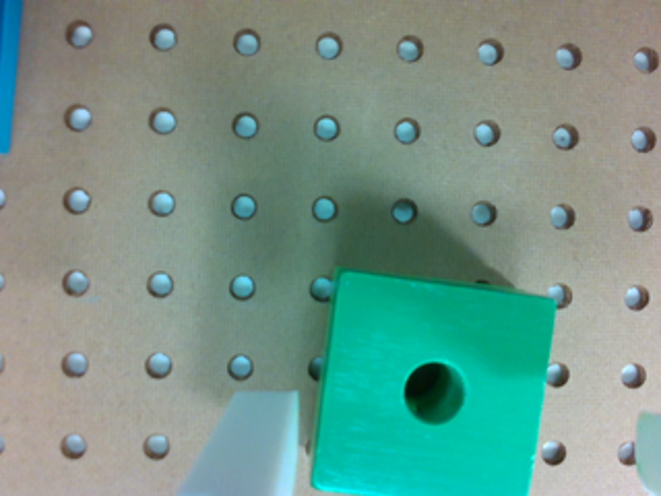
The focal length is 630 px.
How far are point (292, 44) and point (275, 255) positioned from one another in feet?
0.215

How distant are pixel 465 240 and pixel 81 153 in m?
0.122

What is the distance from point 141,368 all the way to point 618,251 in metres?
0.156

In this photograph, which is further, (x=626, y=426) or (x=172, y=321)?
(x=172, y=321)

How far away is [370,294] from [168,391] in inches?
3.10

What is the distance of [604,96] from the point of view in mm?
203

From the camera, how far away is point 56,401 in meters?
0.197

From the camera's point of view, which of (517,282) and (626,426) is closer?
(626,426)

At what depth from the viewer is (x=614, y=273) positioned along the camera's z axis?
0.671 ft

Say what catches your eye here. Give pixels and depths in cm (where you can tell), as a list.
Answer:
- brown pegboard (164,238): 19.7 cm
- green block (432,383)

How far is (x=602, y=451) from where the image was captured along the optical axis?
0.027 metres

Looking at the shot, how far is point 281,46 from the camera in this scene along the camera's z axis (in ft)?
0.645

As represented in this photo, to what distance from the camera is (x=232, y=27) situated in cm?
19.6

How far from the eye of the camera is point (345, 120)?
0.198 m

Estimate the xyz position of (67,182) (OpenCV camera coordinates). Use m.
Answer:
(-0.081, -0.019, 0.195)

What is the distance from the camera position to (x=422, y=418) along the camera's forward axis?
0.061 meters

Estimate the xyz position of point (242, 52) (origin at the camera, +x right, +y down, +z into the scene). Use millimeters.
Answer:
(-28, -61, 199)
